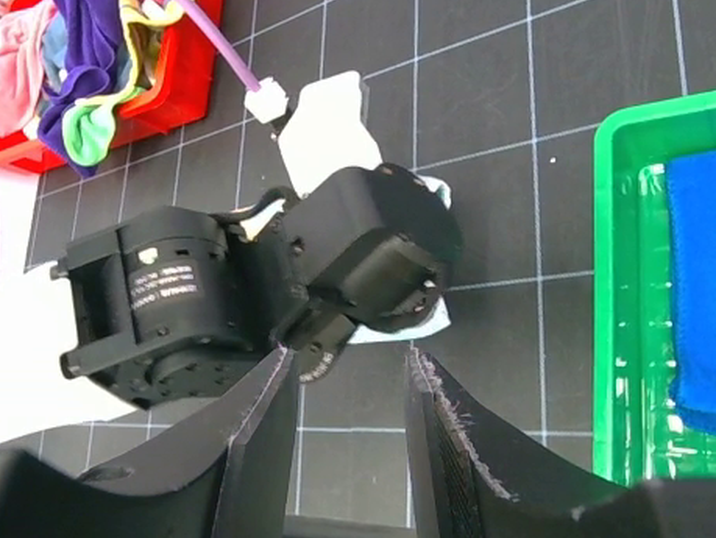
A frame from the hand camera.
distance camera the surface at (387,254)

~10.2 in

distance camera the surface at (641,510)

~1.3 in

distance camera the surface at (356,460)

~19.2 in

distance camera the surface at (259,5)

~27.8 in

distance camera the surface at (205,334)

~9.7 in

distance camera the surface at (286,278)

~10.9 in

